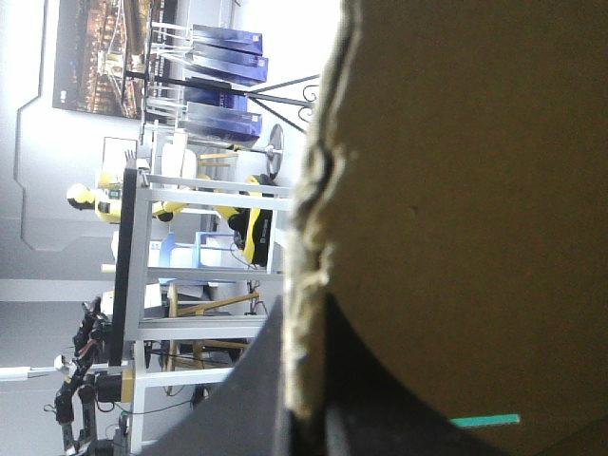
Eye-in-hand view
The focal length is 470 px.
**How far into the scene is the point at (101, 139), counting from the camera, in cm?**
approximately 460.8 cm

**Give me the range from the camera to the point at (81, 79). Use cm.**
approximately 443.4 cm

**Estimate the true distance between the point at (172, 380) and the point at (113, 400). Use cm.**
approximately 25.1 cm

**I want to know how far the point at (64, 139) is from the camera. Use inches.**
approximately 178.0 in

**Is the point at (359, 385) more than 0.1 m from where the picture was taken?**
no

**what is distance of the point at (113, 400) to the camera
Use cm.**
approximately 187.4 cm

